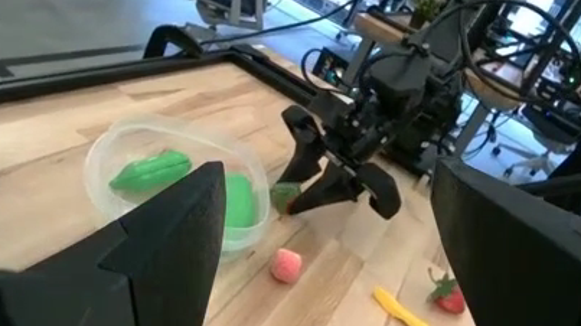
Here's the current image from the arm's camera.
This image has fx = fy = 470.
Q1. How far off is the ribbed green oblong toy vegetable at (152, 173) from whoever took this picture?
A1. around 45 centimetres

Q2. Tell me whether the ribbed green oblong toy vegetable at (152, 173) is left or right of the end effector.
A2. left

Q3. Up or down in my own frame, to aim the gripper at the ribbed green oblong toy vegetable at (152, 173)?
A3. down

